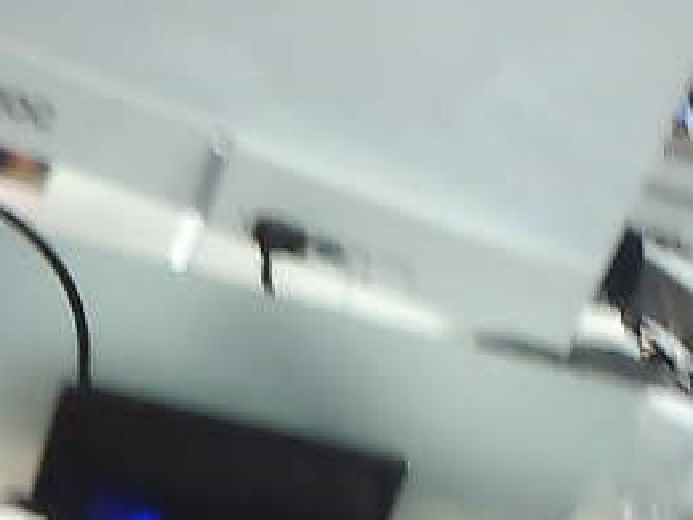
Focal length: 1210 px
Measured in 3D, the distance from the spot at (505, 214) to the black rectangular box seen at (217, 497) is 31.3 centimeters.
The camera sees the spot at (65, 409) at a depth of 73.1 centimeters.
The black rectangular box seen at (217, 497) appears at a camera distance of 76.0 centimeters.
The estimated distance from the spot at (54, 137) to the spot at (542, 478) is 43.8 centimeters.
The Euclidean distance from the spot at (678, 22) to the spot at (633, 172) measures 11.1 centimeters.
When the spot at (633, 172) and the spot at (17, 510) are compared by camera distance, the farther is the spot at (633, 172).
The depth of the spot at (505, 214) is 91.3 centimeters.
